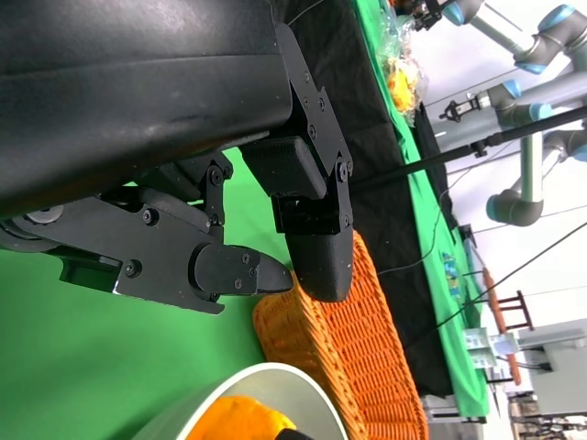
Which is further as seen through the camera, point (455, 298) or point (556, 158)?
point (556, 158)

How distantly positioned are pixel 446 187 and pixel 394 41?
58.7cm

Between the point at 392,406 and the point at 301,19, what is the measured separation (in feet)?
2.751

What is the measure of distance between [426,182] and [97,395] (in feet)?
3.055

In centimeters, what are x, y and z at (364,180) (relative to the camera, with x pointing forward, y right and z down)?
(90.0, 16.3, -10.2)

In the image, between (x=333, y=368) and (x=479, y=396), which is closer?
(x=333, y=368)

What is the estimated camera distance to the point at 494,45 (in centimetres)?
147.2

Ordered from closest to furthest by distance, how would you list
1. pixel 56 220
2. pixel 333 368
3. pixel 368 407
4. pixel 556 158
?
pixel 56 220 → pixel 333 368 → pixel 368 407 → pixel 556 158

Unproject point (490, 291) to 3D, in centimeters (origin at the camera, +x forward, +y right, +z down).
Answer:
(107.0, 57.2, 21.3)

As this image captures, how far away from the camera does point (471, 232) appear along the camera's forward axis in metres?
1.728

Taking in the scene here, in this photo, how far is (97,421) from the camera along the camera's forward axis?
209 millimetres

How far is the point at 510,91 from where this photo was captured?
47.98 inches

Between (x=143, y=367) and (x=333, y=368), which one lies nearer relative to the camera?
(x=143, y=367)

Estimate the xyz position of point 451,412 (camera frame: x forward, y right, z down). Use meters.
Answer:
(0.948, 0.406, 0.512)

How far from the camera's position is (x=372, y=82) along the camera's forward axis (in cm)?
85.0

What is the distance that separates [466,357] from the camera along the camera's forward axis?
0.928m

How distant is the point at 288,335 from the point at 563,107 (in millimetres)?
1558

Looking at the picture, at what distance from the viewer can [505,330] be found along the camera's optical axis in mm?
1007

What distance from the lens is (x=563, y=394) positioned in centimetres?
111.8

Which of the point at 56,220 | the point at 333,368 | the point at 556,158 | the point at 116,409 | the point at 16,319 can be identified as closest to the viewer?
the point at 56,220

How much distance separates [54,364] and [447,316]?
89.6 centimetres

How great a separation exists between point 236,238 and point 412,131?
89.2 centimetres

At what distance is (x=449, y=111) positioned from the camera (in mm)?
1304
